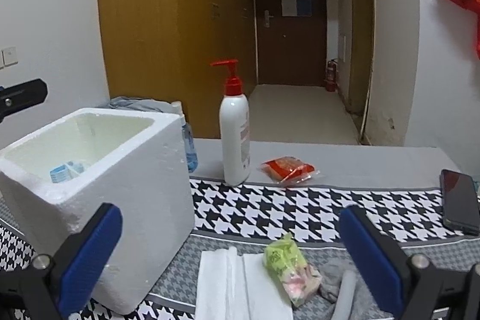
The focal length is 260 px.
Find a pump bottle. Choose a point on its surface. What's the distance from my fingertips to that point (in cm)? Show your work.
Where the fingertips would meet: at (231, 202), depth ≈ 12.9 cm
Pump bottle: at (234, 134), depth ≈ 39.0 cm
Forward = object depth − fingertip depth = 39.0 − 12.9 = 26.1 cm
Right of the fingertips ≈ 0.7 cm
Down from the fingertips ≈ -3.1 cm
Distance = √(forward² + right² + down²) = √(26.1² + 0.7² + (-3.1)²) = 26.3 cm
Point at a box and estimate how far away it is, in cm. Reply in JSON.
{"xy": [127, 194], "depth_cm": 20.8}
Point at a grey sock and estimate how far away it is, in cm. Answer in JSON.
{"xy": [357, 305], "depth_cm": 18.3}
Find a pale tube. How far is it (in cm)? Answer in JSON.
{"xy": [336, 314], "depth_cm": 18.1}
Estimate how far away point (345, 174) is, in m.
0.430
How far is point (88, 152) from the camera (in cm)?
33.9
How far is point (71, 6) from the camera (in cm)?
119.8
